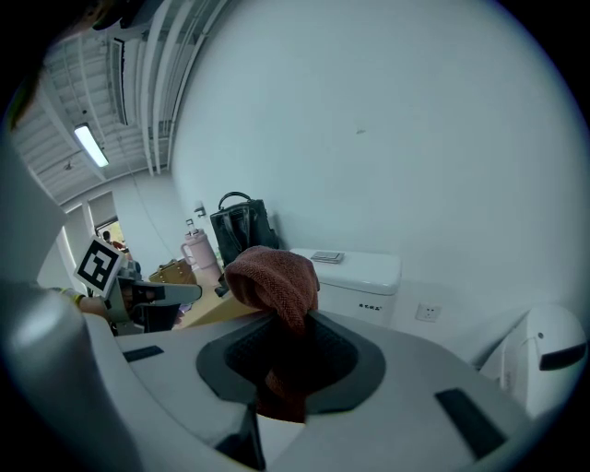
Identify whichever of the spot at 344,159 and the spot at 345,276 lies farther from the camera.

the spot at 344,159

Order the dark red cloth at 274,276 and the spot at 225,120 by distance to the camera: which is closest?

the dark red cloth at 274,276

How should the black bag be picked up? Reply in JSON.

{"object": "black bag", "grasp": "top handle", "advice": "lift straight up slowly and keep it upright"}

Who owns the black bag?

I can't tell from the photo who owns it.

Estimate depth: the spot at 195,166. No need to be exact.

48 inches

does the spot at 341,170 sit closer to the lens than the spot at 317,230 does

yes

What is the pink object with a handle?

A large drink tumbler or bottle

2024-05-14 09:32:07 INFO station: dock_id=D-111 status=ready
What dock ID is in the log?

The dock ID in the log is D-111.

